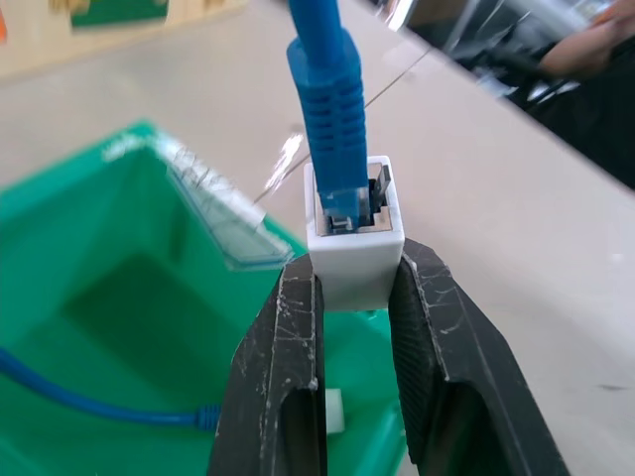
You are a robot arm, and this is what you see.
* **distance the white coupler @ (x=355, y=261) to the spot at (x=241, y=352):** 1.1 inches.
* **the white coupler @ (x=355, y=261) observed depth:** 3.1 inches.
* **the spot at (x=429, y=74) → the spot at (x=328, y=188) length:** 19.7 inches.
